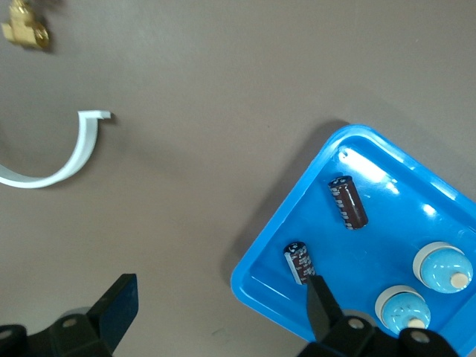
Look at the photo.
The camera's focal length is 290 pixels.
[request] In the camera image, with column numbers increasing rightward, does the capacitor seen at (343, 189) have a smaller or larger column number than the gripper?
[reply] larger
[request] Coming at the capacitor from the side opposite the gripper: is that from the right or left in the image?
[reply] right
